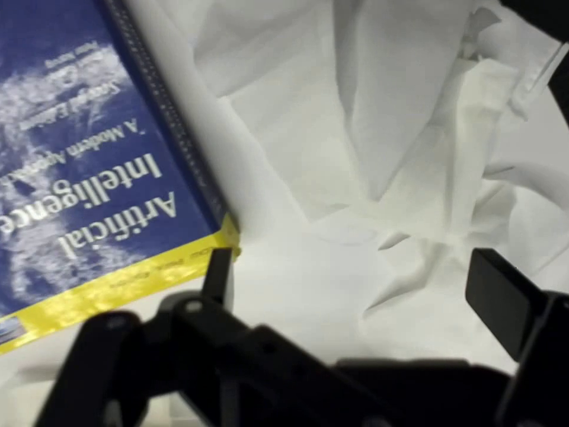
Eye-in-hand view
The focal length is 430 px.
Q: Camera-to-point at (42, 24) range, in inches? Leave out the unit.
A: 8.8
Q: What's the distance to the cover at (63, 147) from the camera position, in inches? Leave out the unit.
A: 9.6
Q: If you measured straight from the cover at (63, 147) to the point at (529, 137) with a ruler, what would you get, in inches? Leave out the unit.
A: 11.9
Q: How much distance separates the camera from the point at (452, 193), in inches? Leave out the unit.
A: 11.7
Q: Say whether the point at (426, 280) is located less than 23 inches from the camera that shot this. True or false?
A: True
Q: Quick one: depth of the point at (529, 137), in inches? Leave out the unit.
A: 12.2
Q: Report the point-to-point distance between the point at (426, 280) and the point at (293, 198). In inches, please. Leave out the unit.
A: 4.6
